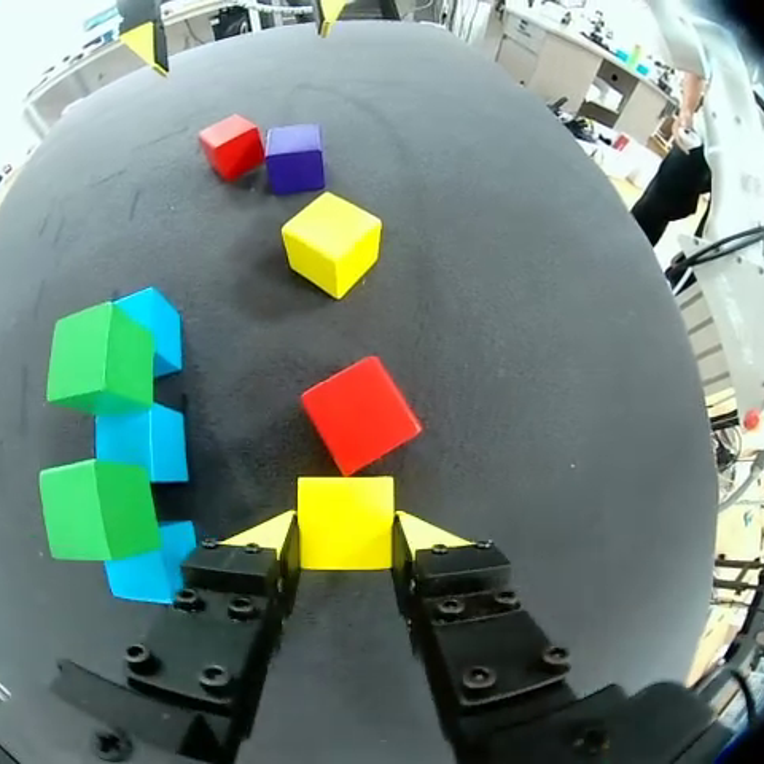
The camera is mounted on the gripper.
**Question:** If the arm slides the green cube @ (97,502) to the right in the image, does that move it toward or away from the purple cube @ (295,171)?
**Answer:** toward

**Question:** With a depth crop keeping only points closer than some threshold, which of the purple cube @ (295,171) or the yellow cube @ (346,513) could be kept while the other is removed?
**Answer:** the yellow cube

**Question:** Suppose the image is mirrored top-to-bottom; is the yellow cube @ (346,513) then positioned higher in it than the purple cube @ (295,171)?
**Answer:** yes

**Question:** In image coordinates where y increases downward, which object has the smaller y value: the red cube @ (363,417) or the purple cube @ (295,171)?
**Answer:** the purple cube

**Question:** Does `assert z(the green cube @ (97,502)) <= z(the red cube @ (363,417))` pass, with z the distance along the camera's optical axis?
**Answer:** yes

